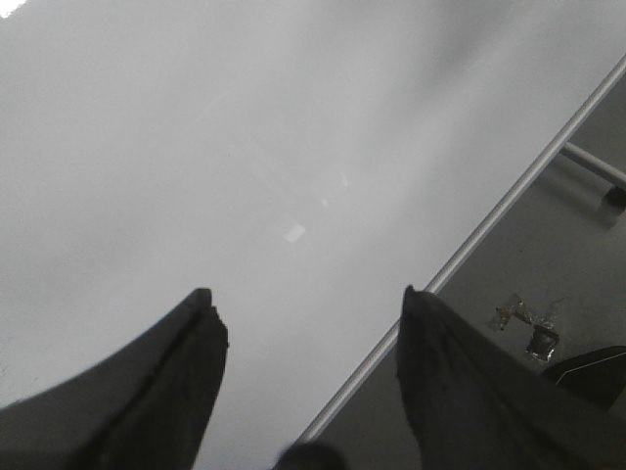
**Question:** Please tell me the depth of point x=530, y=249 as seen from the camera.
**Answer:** 115.3 cm

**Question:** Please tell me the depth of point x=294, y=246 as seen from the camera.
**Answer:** 36.0 cm

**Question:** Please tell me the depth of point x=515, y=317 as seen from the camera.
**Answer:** 109.9 cm

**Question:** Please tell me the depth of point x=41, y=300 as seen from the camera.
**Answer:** 27.6 cm

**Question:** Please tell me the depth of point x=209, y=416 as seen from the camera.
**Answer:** 11.1 cm

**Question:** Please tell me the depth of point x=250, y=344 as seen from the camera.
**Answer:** 36.4 cm

